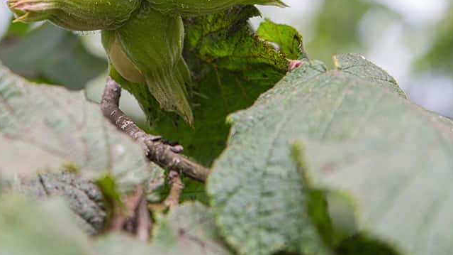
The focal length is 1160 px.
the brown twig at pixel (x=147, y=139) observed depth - 0.25 meters
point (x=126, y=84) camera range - 0.28 meters
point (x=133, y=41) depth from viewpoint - 0.26 meters
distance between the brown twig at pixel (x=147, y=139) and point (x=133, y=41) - 0.02 meters
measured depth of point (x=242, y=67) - 0.28 meters
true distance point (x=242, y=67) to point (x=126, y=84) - 0.03 meters
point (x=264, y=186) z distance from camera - 0.22 meters
